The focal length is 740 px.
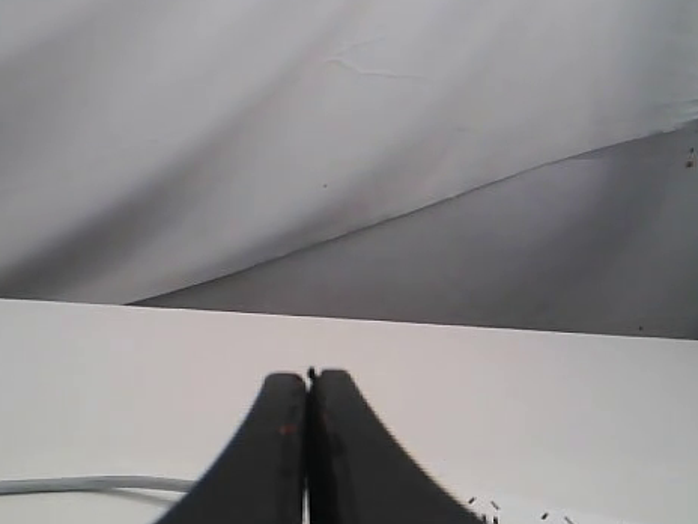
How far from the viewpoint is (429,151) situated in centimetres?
76.5

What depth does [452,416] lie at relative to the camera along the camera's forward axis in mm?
573

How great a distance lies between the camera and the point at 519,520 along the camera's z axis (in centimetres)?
42.7

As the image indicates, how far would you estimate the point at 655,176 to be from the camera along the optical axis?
0.810m

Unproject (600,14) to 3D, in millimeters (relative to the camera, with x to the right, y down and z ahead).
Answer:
(237, -234, 723)

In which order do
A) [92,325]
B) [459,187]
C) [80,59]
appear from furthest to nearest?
1. [459,187]
2. [80,59]
3. [92,325]

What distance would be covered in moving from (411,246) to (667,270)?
29.3 cm

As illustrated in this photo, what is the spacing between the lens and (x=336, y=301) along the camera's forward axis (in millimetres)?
838

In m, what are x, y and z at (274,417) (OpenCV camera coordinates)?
(-0.010, 0.021, 0.098)

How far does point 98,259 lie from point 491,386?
0.416 metres

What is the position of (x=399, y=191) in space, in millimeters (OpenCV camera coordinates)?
(53, -73, 781)

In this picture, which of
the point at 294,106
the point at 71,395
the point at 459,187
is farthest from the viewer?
the point at 459,187

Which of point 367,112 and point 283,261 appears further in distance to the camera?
point 283,261

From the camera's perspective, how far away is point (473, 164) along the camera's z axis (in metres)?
0.778

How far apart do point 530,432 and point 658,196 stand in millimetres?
374

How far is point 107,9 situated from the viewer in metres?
0.656

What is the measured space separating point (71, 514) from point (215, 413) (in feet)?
0.441

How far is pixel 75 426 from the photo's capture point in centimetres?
48.3

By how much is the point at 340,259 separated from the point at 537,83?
26.8 cm

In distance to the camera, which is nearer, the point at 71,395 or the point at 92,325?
the point at 71,395

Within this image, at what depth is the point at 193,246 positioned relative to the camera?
77.4cm

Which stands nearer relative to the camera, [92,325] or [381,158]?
[92,325]

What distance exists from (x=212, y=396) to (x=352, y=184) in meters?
0.307
